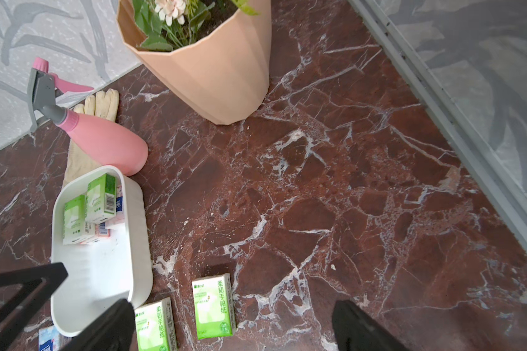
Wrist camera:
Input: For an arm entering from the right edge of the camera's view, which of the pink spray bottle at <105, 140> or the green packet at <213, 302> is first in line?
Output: the green packet
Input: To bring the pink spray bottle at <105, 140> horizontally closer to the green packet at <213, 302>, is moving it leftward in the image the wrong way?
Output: yes
